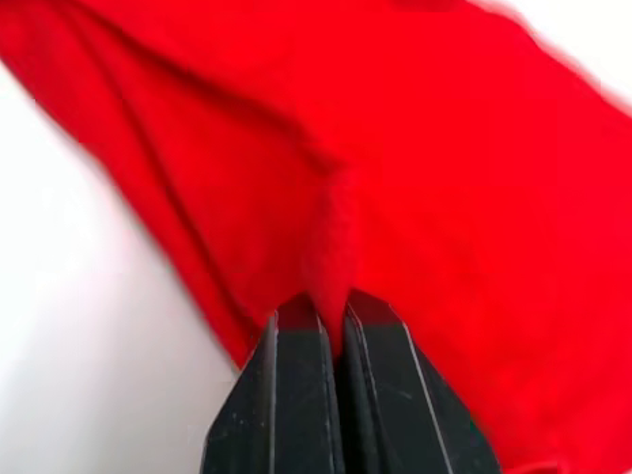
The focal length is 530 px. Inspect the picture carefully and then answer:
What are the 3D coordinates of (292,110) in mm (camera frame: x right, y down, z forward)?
(-8, -41, 175)

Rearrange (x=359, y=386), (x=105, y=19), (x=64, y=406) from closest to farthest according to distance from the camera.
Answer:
(x=359, y=386), (x=64, y=406), (x=105, y=19)

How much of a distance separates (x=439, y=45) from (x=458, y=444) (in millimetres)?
192

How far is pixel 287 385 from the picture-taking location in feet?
0.21

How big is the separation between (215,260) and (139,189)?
37 millimetres

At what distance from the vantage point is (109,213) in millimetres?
173

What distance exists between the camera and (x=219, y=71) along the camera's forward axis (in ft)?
0.59

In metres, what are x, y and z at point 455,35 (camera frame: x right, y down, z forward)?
(0.058, -0.083, 0.223)

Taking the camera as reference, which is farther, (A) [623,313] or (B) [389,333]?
(A) [623,313]

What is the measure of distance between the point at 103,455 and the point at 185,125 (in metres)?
0.10

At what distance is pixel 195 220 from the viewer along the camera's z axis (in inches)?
5.87

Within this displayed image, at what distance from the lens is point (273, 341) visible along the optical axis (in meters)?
0.07

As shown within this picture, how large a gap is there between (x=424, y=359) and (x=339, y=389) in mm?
12

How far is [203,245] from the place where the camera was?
149 mm

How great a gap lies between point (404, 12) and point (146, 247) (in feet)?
0.49

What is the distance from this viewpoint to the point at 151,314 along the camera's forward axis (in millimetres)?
155

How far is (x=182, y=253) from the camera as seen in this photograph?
14.8cm

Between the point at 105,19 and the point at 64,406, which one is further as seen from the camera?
the point at 105,19

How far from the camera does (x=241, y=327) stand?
0.451 feet

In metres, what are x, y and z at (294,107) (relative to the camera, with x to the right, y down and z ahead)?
(-0.007, -0.042, 0.176)

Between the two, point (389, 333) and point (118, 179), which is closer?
point (389, 333)

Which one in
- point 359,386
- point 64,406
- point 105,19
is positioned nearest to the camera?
point 359,386

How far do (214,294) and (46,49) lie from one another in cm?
11.2
